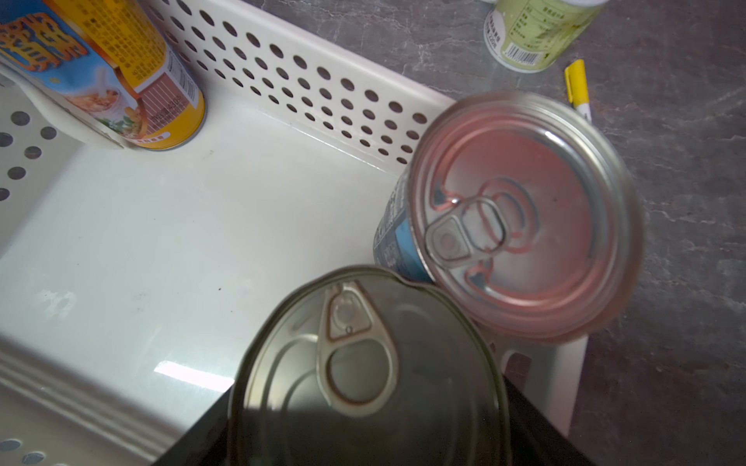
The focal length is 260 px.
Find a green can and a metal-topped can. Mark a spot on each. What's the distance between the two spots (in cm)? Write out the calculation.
Green can: pixel (532, 30), depth ≈ 20.9 cm
Metal-topped can: pixel (511, 220), depth ≈ 9.5 cm
Offset in the image plane ≈ 16.6 cm
Depth offset = 20.9 - 9.5 = 11.4 cm
Straight-line distance = √(offset in the image plane² + depth offset²) = √(16.6² + 11.4²) = 20.1 cm
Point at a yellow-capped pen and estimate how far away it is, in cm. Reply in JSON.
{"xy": [576, 81], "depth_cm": 23.4}
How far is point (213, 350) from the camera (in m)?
0.18
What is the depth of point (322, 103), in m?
0.17
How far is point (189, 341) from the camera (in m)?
0.18
